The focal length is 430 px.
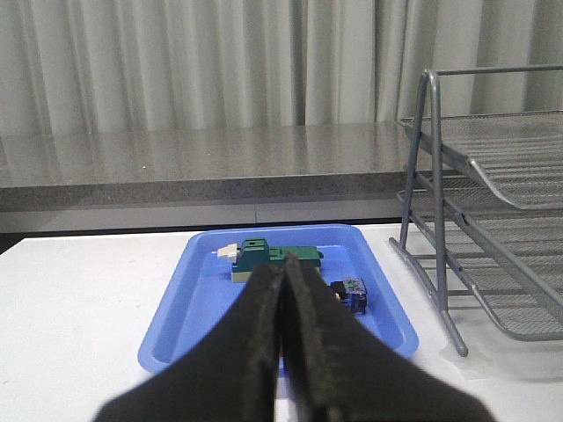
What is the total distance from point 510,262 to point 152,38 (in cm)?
115.5

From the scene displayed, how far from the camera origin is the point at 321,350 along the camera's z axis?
0.073m

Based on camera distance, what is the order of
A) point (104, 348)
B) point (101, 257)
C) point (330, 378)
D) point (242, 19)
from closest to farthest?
point (330, 378) < point (104, 348) < point (101, 257) < point (242, 19)

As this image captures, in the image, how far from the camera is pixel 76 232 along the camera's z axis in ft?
2.550

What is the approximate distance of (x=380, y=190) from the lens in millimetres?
742

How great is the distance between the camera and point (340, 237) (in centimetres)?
67.1

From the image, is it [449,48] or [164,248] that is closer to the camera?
[164,248]

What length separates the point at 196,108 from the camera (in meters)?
1.272

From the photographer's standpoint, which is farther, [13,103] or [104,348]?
[13,103]

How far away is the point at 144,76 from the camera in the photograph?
1.245 metres

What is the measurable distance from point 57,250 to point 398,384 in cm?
75.7

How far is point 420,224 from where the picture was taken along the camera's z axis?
22.10 inches

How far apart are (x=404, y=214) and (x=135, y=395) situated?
57.2 centimetres

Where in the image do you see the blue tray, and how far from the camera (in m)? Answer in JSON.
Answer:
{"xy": [194, 300], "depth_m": 0.536}

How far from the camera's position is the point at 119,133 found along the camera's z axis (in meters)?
1.292

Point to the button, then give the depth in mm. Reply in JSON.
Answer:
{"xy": [351, 294], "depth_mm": 481}

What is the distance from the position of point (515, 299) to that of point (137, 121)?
114.5cm

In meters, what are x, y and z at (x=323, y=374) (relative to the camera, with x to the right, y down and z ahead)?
(0.006, 0.028, 0.067)

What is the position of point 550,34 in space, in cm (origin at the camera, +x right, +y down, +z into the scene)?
(77.0, -45.1, 124.8)

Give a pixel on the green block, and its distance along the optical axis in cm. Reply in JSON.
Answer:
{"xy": [265, 255], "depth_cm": 56.7}
